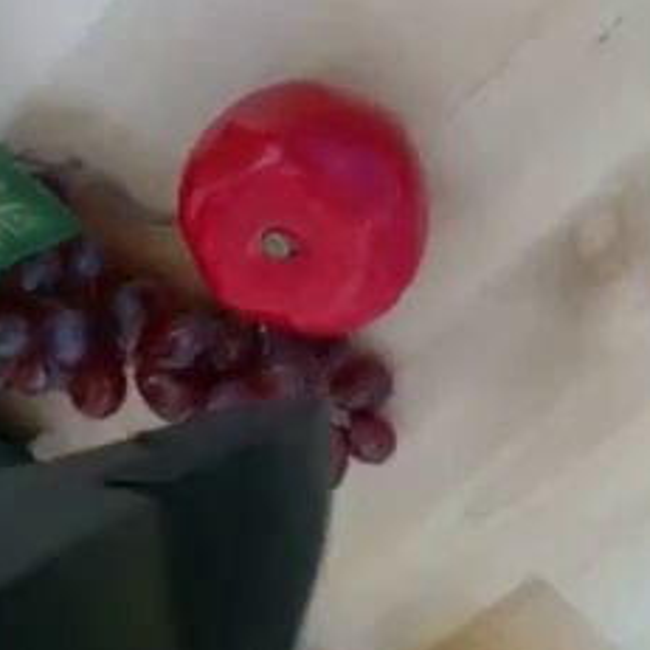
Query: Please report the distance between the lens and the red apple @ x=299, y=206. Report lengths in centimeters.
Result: 22.9
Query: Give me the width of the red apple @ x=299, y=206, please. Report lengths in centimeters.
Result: 6.5
